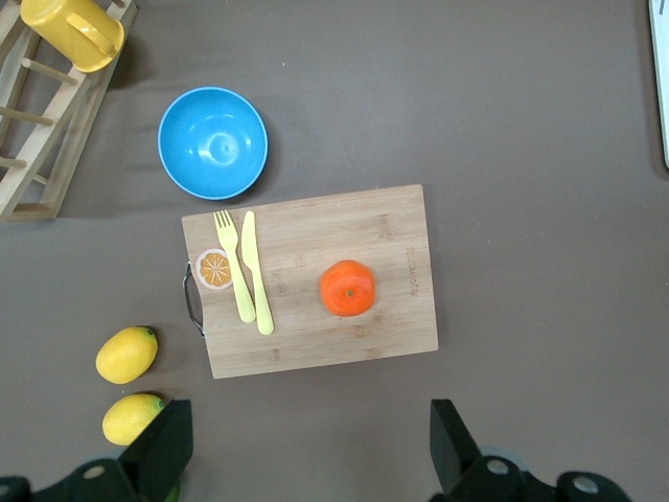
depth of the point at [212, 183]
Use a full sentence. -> Looking through the camera, the point at [212, 183] is about 52.5 cm away.
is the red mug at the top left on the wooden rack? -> The mug on the wooden rack is yellow, not red.
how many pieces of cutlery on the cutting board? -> two pieces
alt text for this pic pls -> A wooden cutting board with an orange fruit and cutlery sits on a gray surface near a blue bowl and lemons.
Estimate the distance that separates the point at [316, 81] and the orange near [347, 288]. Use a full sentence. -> The real-world distance between the point at [316, 81] and the orange near [347, 288] is approximately 27.5 cm.
